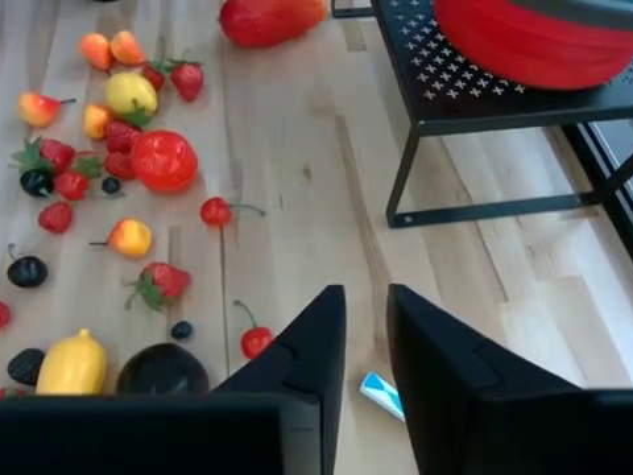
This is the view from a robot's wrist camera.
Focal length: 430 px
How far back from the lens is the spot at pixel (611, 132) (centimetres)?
41.8 cm

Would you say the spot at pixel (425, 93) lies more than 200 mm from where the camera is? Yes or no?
yes

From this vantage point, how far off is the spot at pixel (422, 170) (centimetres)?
41.0 cm

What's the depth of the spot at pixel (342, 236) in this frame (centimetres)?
37.4 cm

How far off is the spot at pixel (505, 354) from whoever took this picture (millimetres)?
68 mm

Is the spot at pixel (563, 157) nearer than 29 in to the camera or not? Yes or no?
yes

